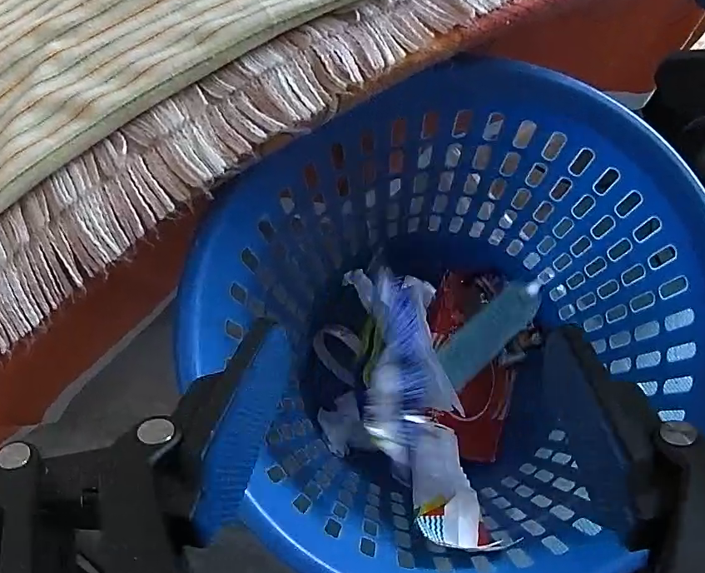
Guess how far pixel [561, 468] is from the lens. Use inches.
around 11.8 inches
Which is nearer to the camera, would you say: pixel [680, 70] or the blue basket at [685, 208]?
pixel [680, 70]
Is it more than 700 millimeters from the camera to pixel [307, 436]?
no
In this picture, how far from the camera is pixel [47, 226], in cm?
around 14.9 centimeters
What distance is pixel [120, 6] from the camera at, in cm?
around 16.3 centimeters
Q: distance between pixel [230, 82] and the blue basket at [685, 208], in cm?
around 21.5 centimeters
